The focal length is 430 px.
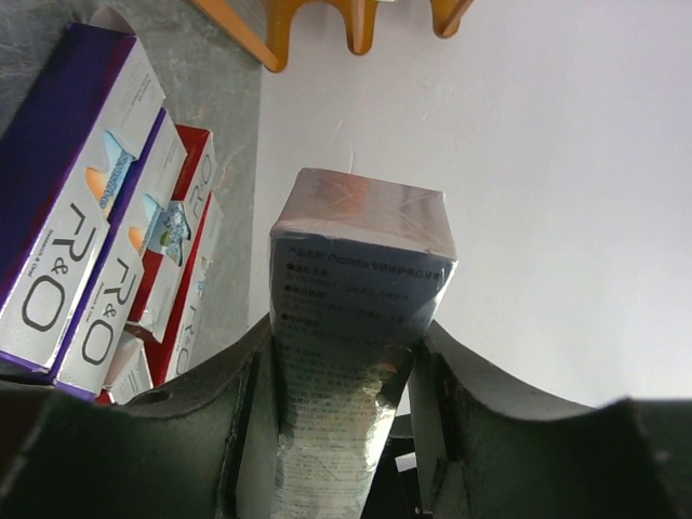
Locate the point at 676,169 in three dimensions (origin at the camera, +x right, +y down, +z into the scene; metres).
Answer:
(0.597, -0.169, 0.771)

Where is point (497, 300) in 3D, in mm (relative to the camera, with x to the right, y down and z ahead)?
(288, 77, 836)

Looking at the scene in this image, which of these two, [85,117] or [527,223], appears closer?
[85,117]

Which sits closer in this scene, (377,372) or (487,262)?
(377,372)

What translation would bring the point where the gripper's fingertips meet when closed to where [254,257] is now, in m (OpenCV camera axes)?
(-0.180, -0.025, 0.641)

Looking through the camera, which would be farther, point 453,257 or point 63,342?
point 63,342

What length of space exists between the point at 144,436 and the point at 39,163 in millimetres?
212

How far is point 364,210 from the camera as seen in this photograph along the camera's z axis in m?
0.11

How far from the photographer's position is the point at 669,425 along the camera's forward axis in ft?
0.11

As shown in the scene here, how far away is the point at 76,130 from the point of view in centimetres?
21.2

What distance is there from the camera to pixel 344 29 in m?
0.70

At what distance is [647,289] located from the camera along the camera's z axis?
834mm

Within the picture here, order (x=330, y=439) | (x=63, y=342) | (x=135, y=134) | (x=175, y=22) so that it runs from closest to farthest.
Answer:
(x=330, y=439)
(x=63, y=342)
(x=135, y=134)
(x=175, y=22)

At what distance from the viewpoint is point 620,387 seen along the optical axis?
894 millimetres

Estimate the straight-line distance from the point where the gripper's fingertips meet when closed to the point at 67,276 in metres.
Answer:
0.15

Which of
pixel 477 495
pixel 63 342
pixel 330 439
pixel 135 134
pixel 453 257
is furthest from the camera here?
pixel 135 134

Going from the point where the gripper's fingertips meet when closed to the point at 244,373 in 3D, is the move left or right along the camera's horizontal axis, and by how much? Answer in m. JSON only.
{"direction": "left", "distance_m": 0.021}

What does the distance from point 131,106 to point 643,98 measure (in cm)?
83.4

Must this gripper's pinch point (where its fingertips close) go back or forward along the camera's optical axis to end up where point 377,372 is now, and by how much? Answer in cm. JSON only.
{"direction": "back", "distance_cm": 3.3}

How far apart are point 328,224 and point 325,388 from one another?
1.97 inches

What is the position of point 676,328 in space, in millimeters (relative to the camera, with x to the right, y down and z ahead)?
(664, 137, 858)

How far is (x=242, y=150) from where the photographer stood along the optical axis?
637 mm

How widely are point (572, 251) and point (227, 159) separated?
0.65 m

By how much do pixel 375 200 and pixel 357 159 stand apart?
2.175ft

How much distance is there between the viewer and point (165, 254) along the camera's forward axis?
0.32m

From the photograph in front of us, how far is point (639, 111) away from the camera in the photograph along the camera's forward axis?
74.5 cm

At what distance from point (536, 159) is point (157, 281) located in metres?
0.69
